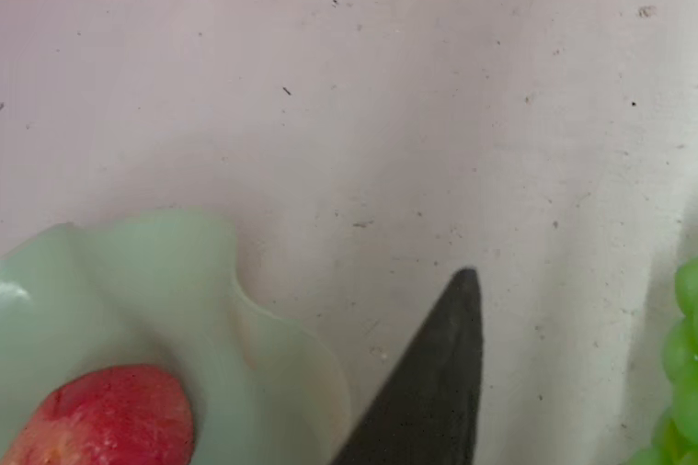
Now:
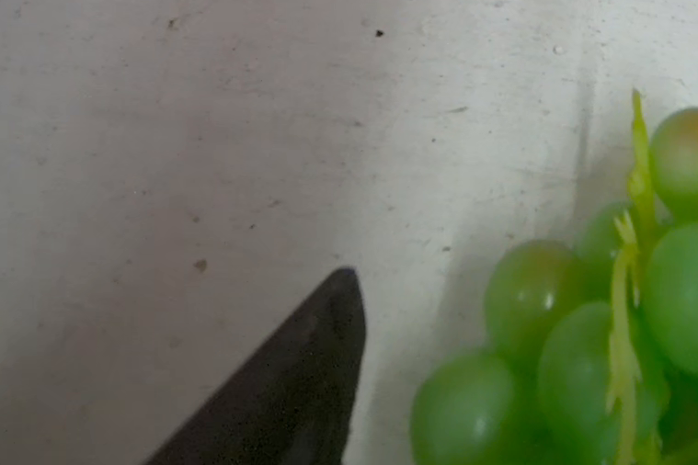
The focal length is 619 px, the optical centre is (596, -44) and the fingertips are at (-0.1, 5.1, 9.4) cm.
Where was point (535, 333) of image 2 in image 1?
out of view
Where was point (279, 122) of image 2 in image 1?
[585, 152]
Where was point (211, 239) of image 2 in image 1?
[558, 211]
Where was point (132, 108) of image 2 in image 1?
[513, 144]
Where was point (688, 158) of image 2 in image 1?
out of view
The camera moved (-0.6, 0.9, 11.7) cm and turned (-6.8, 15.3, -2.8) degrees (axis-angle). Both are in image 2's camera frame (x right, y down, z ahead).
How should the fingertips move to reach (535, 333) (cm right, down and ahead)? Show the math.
In image 1: out of view, so can't triangulate
Depth ~ 9.7 cm
Right of the camera ~ -1.0 cm
Down from the camera ~ 5.5 cm
Offset = (right, down, depth) - fingertips = (-1.0, 5.5, 9.7) - (-0.1, 5.1, 9.4) = (-0.9, 0.4, 0.3) cm
Would the fingertips close on that exact spot? yes
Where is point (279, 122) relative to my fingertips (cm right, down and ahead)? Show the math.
In image 1: (585, 152)
Lens distortion: small
With the camera's turn undone = (585, 152) rotated by (6.8, -15.3, 2.8) degrees = (410, 75)
Shift in x = 410 - 279 = 131 px
Pixels from centre = 410 - 596 = -186 px
Depth = (focal length * move right - pixels from centre * move ahead) / shift = (619 * (-0.6) - (-186) * 11.7) / 131 = (-371.4 - (-2176.2)) / 131 = 1804.8 / 131 = 13.8 cm
Right of the camera ~ -7.1 cm
Down from the camera ~ 3.5 cm
Offset = (right, down, depth) - fingertips = (-7.1, 3.5, 13.8) - (-0.1, 5.1, 9.4) = (-7.0, -1.6, 4.4) cm
Would the fingertips close on that exact spot? no
